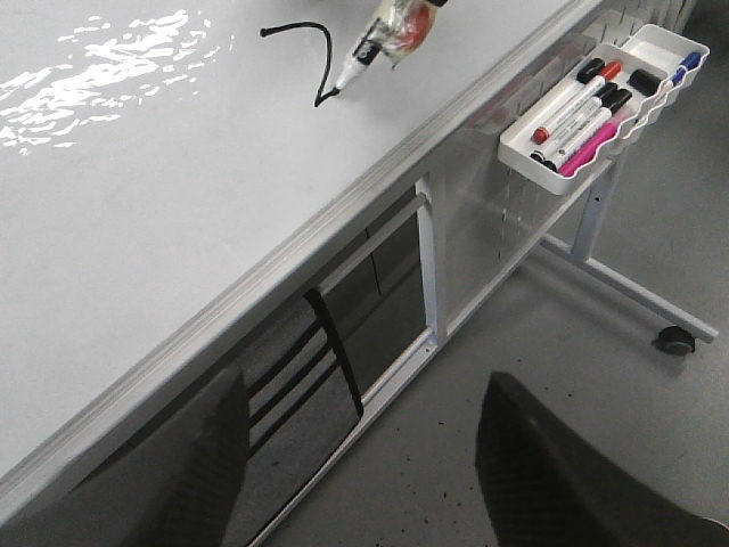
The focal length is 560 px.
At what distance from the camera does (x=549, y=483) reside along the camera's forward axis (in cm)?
8.0

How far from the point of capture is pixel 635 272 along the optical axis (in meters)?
1.236

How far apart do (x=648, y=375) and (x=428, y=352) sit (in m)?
0.604

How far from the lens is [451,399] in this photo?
3.716 ft

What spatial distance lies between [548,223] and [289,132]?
0.608 m

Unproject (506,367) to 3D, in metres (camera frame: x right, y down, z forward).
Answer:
(0.290, 0.240, 1.158)

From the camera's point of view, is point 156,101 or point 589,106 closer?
point 156,101

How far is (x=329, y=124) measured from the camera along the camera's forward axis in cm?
34.8

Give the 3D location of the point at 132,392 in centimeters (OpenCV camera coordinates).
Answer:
(-12.5, 7.6, 30.5)

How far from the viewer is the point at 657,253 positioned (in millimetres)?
1256

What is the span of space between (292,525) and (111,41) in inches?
37.87

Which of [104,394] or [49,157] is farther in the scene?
[104,394]

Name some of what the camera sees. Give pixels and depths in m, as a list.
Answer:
- black caster (678, 340): 1.107 m
- speckled grey floor (456, 457): 1.066 m
- white metal leg (621, 286): 1.157 m

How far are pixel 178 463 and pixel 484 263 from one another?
69.2cm

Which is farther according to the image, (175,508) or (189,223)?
(189,223)

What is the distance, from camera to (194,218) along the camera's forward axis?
312 millimetres

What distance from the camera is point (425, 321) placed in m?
0.714

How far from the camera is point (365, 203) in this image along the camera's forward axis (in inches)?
14.35
